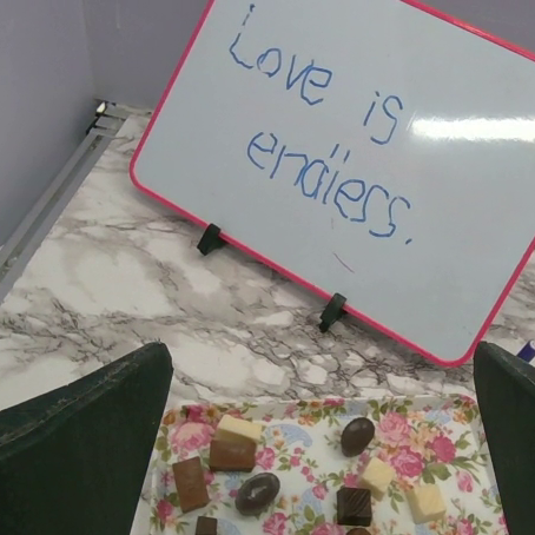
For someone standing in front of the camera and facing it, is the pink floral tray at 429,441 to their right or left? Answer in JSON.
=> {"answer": "left"}
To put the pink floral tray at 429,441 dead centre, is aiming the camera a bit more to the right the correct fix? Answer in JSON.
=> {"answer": "yes"}
